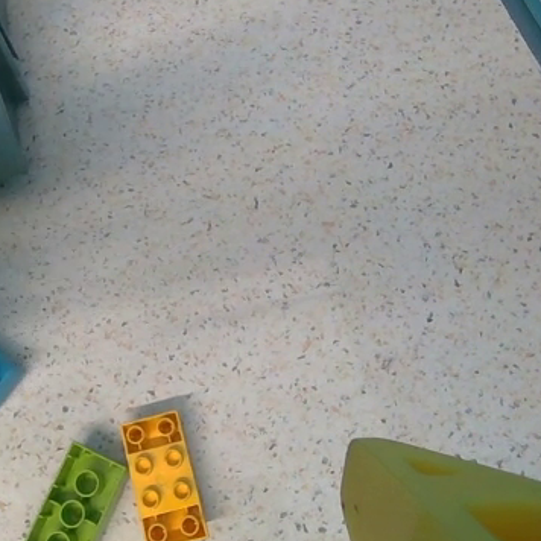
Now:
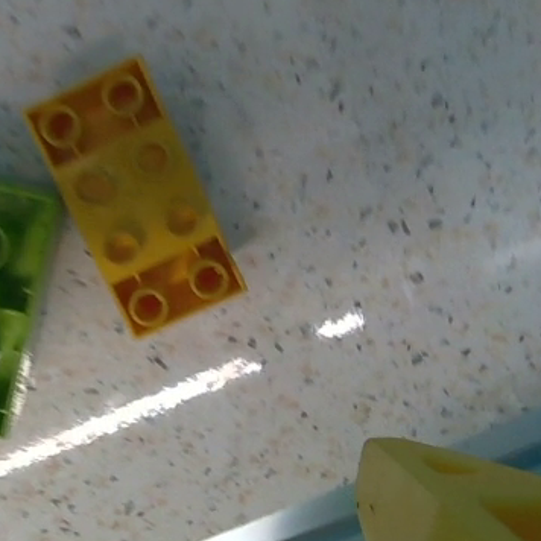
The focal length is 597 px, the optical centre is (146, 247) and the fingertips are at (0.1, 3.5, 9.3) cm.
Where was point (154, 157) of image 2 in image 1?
[174, 457]
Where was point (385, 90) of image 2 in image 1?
[298, 450]
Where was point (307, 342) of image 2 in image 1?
out of view
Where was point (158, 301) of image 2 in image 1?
[163, 531]
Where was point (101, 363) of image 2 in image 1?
out of view
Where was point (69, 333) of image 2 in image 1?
out of view
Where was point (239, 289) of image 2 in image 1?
[204, 535]
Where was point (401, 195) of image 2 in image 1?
[304, 508]
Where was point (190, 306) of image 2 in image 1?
[179, 539]
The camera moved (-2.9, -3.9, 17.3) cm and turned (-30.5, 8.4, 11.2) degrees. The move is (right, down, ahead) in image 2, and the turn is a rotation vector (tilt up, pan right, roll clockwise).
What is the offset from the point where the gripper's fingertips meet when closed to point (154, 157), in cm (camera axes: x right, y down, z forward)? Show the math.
Match in image 1: (174, 457)
Lens distortion: small
Corrected for the turn = (174, 457) rotated by (30.5, -8.4, -11.2) degrees = (93, 131)
Shift in x = 93 - 154 = -61 px
Pixels from centre = 93 - 146 = -53 px
Depth = (focal length * move right - pixels from centre * move ahead) / shift = (597 * (-2.9) - (-53) * 17.3) / (-61) = (-1731.3 - (-916.9)) / (-61) = -814.4 / (-61) = 13.4 cm
Right of the camera = (x - centre x) * depth / focal length = (154 - 146) * 13.4 / 597 = 0.2 cm
Down from the camera = (y - centre y) * depth / focal length = (157 - 247) * 13.4 / 597 = -2.0 cm
Offset = (right, down, depth) - fingertips = (0.2, -2.0, 13.4) - (0.1, 3.5, 9.3) = (0.1, -5.5, 4.1) cm
Would closing now pinch that exact spot? no
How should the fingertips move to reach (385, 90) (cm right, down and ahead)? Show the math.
Match in image 1: (298, 450)
Lens distortion: small
Corrected for the turn = (298, 450) rotated by (30.5, -8.4, -11.2) degrees = (207, 100)
Shift in x = 207 - 385 = -178 px
Pixels from centre = 207 - 146 = 61 px
Depth = (focal length * move right - pixels from centre * move ahead) / shift = (597 * (-2.9) - 61 * 17.3) / (-178) = (-1731.3 - 1055.3) / (-178) = -2786.6 / (-178) = 15.7 cm
Right of the camera = (x - centre x) * depth / focal length = (385 - 146) * 15.7 / 597 = 6.3 cm
Down from the camera = (y - centre y) * depth / focal length = (90 - 247) * 15.7 / 597 = -4.1 cm
Offset = (right, down, depth) - fingertips = (6.3, -4.1, 15.7) - (0.1, 3.5, 9.3) = (6.2, -7.6, 6.4) cm
Would closing now pinch that exact spot? no
